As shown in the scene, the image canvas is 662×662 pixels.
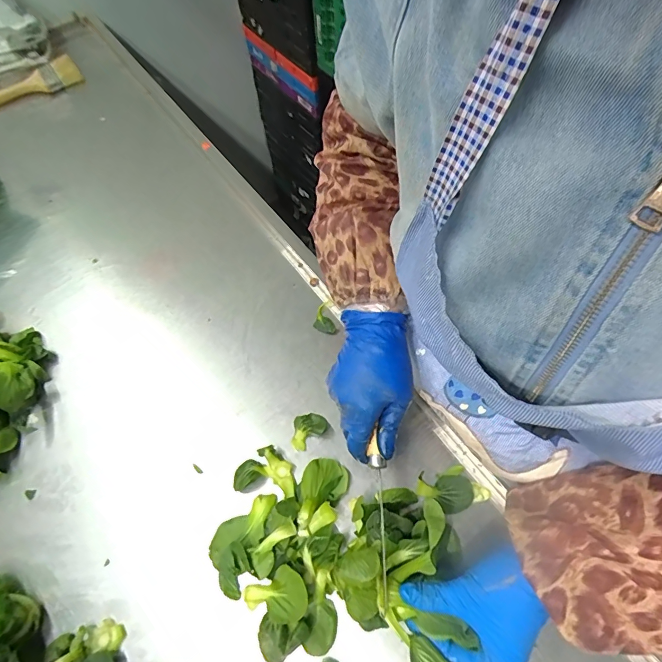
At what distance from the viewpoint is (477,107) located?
0.19 meters

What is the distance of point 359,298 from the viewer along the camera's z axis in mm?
372

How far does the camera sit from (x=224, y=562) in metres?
0.39

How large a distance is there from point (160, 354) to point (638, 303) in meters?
0.50

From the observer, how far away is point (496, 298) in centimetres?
21.9

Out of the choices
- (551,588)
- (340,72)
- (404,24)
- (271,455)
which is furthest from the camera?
(271,455)

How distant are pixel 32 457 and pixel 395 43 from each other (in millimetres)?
535

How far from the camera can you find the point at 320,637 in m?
0.35

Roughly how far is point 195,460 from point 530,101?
43.1cm

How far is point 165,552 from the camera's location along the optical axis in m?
0.40

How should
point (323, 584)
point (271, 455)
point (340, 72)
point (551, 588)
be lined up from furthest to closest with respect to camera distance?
point (271, 455), point (323, 584), point (340, 72), point (551, 588)

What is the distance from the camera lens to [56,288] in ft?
1.88

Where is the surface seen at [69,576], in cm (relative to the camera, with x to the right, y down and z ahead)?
(-25.3, 23.7, 39.4)

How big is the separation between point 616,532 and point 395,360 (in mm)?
192

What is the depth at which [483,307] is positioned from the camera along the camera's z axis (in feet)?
0.74

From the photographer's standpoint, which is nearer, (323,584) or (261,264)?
(323,584)

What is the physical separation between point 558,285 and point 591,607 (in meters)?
0.23

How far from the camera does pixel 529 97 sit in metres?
0.18

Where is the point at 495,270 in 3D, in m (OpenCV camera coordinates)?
(0.084, -0.031, 0.208)

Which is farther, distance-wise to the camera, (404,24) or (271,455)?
(271,455)

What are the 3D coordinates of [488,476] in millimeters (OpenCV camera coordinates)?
(161, 150, 419)

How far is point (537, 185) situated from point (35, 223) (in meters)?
0.87

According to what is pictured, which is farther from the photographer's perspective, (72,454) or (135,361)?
(135,361)
